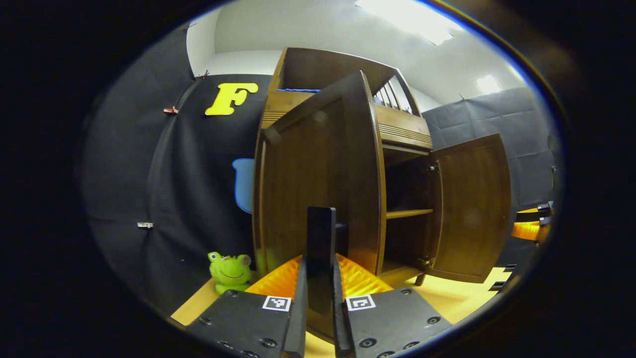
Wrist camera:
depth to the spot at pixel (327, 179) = 18.5 centimetres.
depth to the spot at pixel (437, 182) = 43.1 centimetres.
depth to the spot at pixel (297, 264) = 11.8 centimetres.
